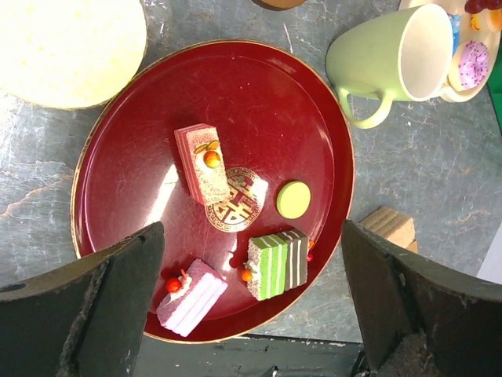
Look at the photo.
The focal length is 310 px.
### Using top-left origin pixel coordinates, which of the green macaron or the pink slice @ x=192, y=297 has the maximum vertical coordinate?
the pink slice

### Does a band rising from the image's bottom edge touch the green macaron before it touches the pink slice @ x=192, y=297?
no

### If a scanner swept across the photo starting from its left edge, which would it reach first, the green macaron or the pink slice @ x=192, y=297?
the pink slice

### If the pink slice @ x=192, y=297 were in the middle of the frame, which direction, left or right, would the camera turn to put the green macaron there instead?
right

